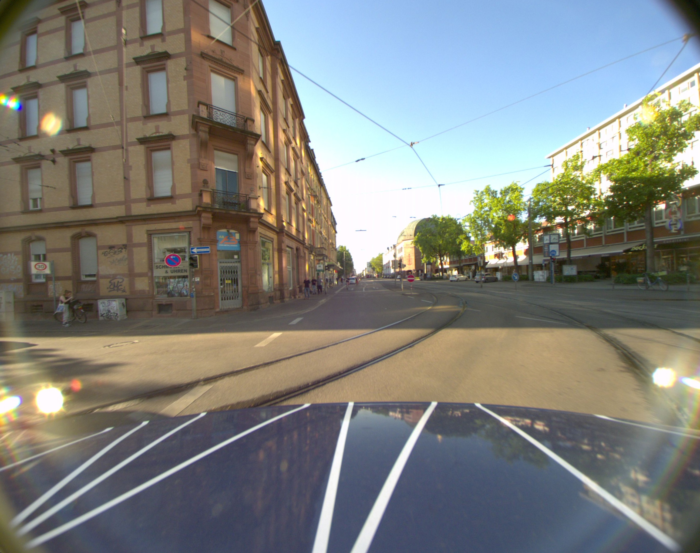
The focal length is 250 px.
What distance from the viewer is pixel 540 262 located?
121 ft

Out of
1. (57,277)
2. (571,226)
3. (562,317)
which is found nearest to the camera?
(562,317)

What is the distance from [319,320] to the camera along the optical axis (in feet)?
32.4

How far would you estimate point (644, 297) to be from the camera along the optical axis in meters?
13.6

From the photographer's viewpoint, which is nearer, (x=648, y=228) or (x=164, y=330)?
(x=164, y=330)

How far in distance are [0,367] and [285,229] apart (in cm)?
1299

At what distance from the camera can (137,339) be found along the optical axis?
8.51 meters

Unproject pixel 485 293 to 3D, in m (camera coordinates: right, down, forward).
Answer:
(10.57, 1.16, 19.39)

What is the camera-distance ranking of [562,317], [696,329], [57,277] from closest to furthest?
[696,329]
[562,317]
[57,277]

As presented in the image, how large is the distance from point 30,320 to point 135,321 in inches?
257

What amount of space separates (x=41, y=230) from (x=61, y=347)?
367 inches

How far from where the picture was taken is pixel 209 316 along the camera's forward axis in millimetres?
11359

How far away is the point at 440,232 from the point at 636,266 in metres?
41.0

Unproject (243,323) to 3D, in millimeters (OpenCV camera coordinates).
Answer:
(-4528, 1859, 10345)

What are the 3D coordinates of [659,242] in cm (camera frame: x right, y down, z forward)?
(2898, -341, 2313)

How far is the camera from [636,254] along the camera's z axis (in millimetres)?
27219

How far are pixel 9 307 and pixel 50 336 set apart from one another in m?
5.92

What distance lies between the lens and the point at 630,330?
662cm

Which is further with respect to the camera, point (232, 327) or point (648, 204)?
point (648, 204)

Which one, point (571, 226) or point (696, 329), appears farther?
point (571, 226)

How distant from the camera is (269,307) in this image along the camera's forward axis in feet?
45.6

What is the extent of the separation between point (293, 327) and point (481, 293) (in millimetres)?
16245

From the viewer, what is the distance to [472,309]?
457 inches
